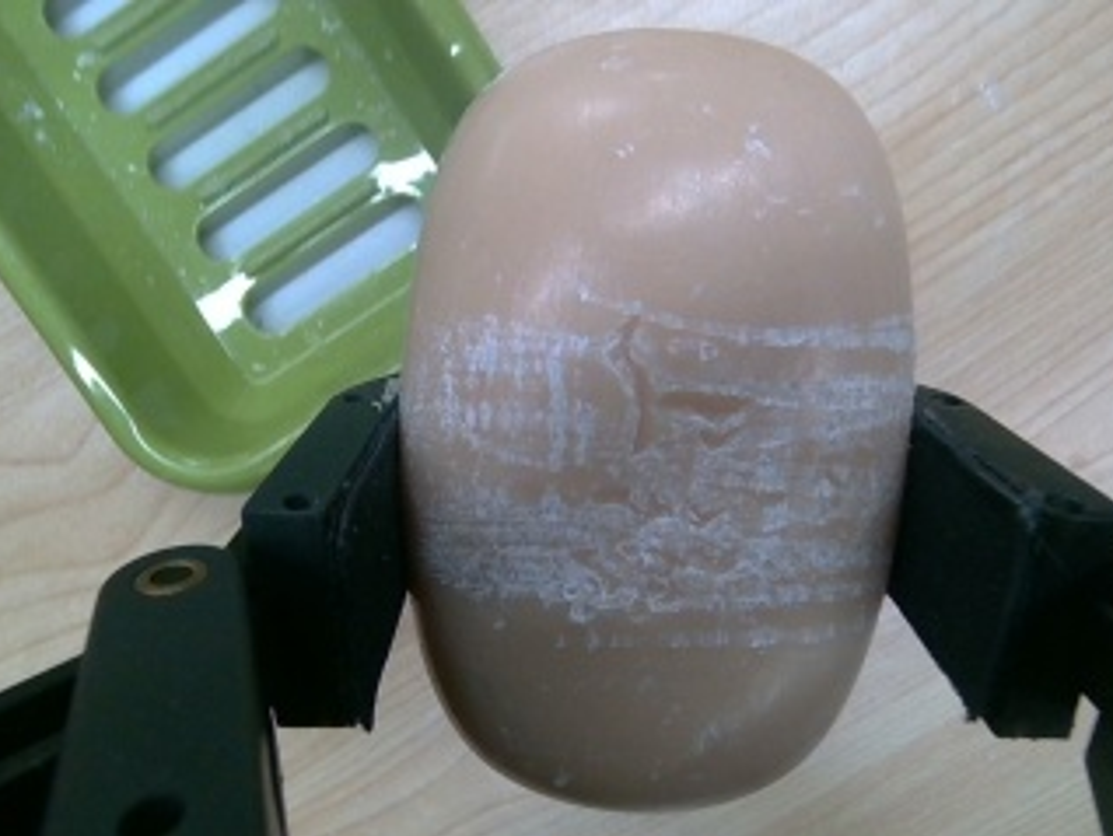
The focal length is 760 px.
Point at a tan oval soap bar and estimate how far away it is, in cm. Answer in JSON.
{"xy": [659, 362], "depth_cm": 6.8}
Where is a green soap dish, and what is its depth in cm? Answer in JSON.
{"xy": [173, 152], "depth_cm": 15.5}
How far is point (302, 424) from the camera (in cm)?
14.1
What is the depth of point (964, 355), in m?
0.171
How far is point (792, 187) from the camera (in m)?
0.067
